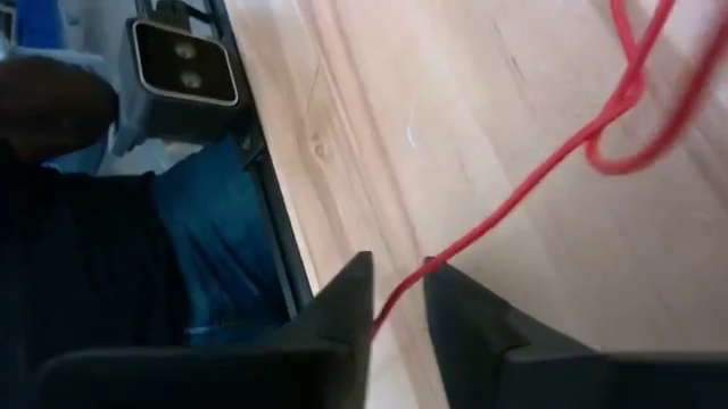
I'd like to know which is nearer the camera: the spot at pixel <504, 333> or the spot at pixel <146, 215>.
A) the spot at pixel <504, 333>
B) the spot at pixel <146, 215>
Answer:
A
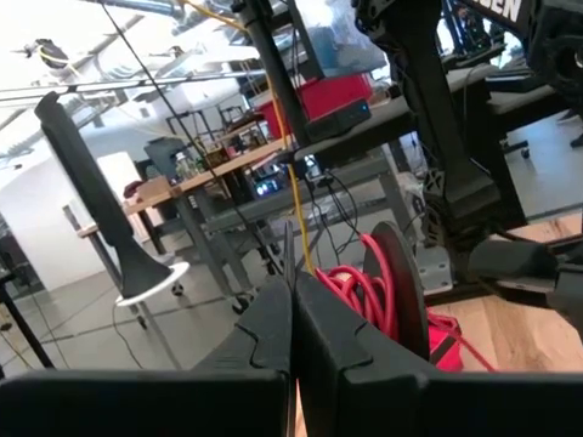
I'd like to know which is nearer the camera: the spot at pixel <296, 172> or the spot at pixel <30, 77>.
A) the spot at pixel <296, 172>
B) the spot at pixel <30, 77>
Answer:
A
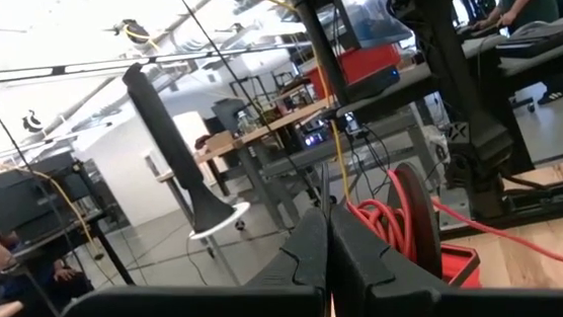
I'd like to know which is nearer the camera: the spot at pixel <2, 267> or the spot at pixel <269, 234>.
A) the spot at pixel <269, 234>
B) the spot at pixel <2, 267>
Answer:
B
